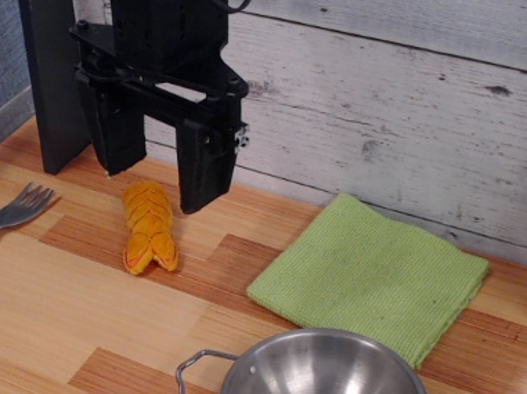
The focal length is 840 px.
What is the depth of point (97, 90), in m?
0.390
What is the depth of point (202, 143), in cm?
35.8
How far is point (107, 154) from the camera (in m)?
0.413
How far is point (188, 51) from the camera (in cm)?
36.4
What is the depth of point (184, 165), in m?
0.372
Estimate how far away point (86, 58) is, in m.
0.401
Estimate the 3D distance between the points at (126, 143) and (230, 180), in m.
0.062
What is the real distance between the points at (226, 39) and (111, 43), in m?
0.052
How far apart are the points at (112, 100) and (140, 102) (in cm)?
2.0
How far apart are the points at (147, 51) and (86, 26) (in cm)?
5.7
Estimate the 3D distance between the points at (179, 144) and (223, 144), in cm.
2.0
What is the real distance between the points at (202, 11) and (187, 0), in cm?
1.2
